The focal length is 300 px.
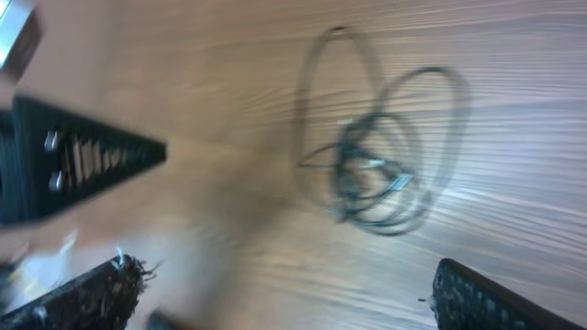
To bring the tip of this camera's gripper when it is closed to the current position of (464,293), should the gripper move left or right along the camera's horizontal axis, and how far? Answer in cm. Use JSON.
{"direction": "right", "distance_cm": 4.6}

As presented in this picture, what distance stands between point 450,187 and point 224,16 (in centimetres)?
54.8

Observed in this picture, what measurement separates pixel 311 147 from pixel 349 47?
0.17m

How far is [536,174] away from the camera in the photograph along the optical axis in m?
0.33

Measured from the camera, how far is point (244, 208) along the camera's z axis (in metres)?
0.54

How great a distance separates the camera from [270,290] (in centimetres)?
49.0

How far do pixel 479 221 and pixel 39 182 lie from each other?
414mm

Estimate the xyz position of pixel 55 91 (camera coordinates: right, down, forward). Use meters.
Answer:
(-0.606, -0.187, 0.758)

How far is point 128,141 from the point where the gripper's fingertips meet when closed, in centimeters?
13.9

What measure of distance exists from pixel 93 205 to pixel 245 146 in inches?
21.01

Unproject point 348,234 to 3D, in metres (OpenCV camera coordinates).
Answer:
(0.085, 0.103, 0.435)

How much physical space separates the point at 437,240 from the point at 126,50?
0.87m

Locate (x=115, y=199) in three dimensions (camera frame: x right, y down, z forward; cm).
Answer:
(-44.6, 9.1, 74.9)

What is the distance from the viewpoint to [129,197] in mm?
718

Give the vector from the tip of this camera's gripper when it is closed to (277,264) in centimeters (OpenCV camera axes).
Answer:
(-2.2, 13.1, 39.4)

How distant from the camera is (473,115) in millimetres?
373

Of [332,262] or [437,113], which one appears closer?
[437,113]

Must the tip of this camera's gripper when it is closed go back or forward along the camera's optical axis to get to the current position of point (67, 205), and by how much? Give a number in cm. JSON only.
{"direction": "forward", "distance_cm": 6.1}

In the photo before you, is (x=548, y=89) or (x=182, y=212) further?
(x=182, y=212)

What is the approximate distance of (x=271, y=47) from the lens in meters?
0.55

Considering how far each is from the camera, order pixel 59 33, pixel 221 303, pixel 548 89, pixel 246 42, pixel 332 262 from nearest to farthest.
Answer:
pixel 548 89, pixel 332 262, pixel 221 303, pixel 246 42, pixel 59 33

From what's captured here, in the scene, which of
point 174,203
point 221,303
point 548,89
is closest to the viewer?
point 548,89

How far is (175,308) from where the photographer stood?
0.59m

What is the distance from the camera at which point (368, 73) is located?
17.73 inches

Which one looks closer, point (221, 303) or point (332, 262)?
point (332, 262)

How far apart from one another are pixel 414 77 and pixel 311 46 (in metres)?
0.18

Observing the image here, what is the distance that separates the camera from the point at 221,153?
58.2cm
